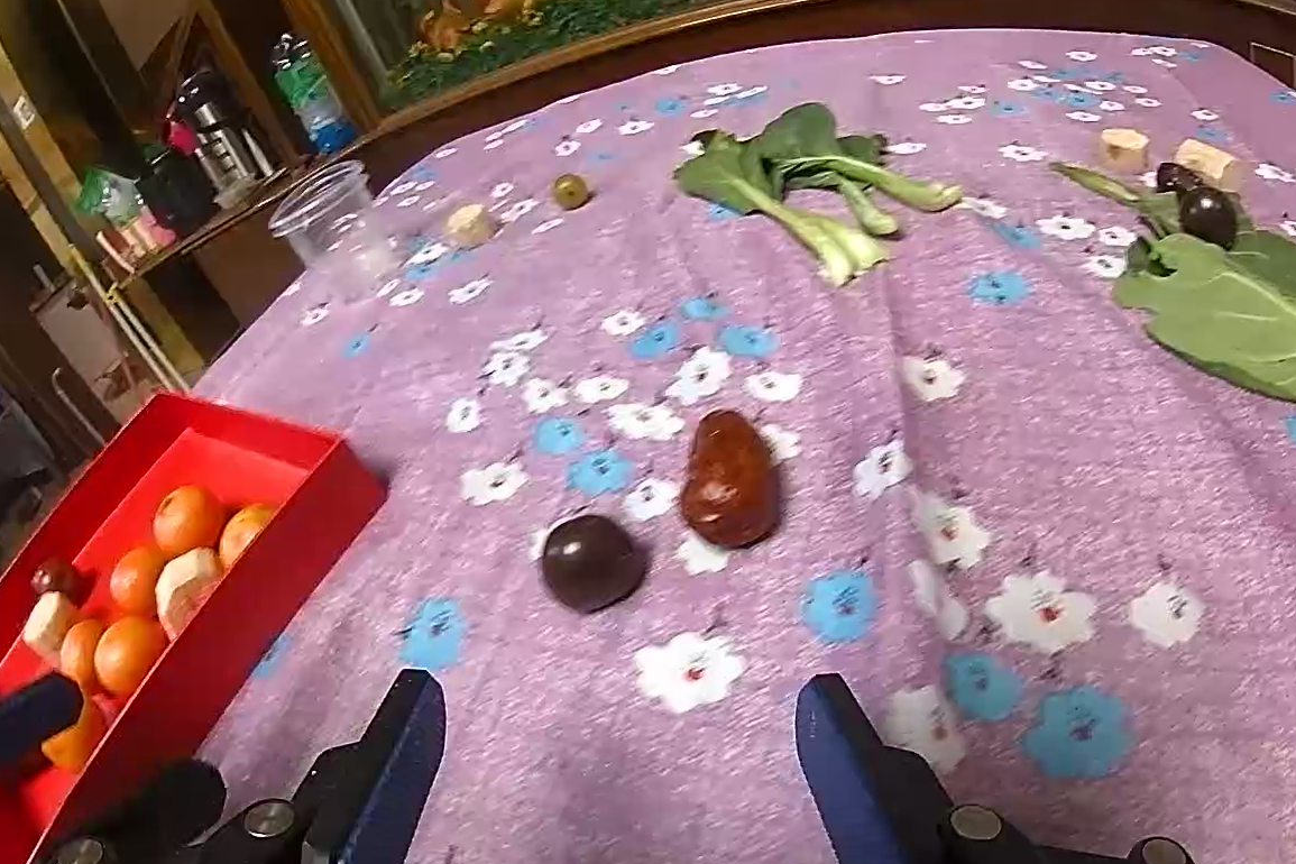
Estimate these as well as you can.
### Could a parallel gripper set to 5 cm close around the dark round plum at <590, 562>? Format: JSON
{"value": true}

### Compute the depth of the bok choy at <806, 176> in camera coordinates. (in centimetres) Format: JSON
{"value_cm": 33}

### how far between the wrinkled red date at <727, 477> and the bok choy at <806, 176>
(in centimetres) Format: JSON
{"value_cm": 23}

